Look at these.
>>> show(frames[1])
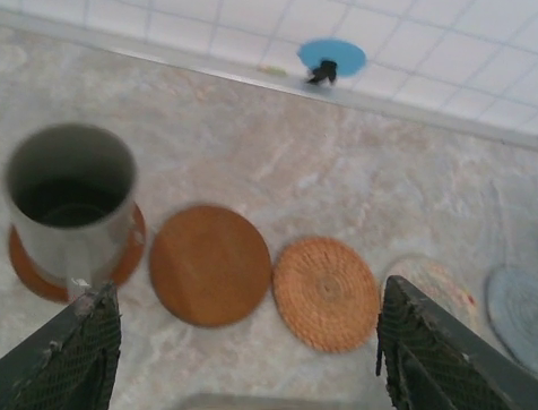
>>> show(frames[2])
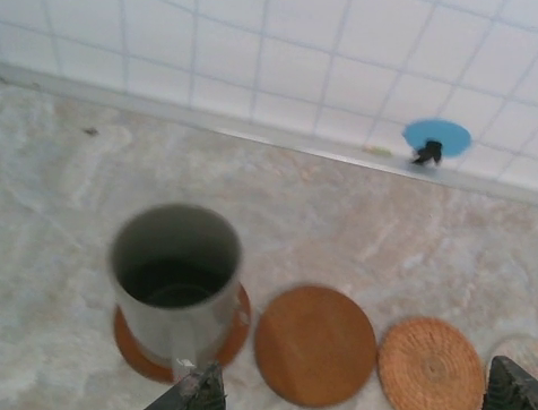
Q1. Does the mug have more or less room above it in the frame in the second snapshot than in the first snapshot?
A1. more

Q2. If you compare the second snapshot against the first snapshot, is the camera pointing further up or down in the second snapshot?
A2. up

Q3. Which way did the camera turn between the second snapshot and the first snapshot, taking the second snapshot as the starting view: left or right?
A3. right

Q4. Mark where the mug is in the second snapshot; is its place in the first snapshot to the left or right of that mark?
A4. left

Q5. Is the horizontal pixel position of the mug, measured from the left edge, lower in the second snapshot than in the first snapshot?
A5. no

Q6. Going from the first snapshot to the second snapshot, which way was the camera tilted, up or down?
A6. up

